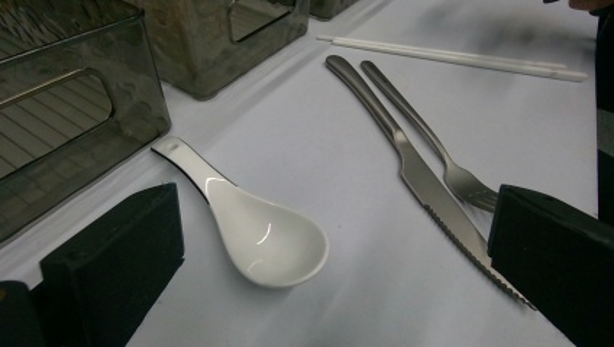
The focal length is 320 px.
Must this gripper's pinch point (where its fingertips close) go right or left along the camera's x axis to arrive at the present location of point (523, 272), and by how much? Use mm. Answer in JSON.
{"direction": "right", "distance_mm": 42}

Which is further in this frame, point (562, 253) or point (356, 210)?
point (356, 210)

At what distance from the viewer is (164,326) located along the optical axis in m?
0.138

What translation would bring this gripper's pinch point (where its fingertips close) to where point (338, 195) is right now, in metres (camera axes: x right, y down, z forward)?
(0.009, 0.006, 0.078)

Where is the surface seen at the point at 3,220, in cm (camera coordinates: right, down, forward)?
(-14.3, 2.2, 14.7)

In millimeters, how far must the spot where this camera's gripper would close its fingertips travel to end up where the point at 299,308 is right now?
67

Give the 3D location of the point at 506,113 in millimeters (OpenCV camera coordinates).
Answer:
(166, -50, 260)

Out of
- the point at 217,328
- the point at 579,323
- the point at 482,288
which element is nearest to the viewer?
the point at 579,323

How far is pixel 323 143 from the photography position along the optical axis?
219 millimetres

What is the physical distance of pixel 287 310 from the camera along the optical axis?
147mm

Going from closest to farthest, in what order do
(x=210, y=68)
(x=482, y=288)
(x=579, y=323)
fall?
1. (x=579, y=323)
2. (x=482, y=288)
3. (x=210, y=68)

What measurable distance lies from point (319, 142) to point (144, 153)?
0.114 meters

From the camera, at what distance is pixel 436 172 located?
0.210 metres

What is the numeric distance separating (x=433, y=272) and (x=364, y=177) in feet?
0.228

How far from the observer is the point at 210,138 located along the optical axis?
21.3cm

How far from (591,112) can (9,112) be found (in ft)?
1.480

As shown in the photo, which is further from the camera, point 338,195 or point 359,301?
point 338,195

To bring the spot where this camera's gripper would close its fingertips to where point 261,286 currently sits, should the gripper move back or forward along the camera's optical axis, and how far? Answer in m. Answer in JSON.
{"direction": "forward", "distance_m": 0.039}

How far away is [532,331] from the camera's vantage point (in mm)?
150

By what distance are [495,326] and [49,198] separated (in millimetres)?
233

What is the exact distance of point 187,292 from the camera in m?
0.148

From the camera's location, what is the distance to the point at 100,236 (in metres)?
0.061

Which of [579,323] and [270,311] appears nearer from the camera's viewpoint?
[579,323]

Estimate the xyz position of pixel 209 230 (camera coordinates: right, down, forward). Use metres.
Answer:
(-0.053, 0.031, 0.169)

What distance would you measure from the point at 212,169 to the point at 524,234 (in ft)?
0.490

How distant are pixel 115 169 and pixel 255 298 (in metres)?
0.117

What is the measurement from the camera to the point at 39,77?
133 mm
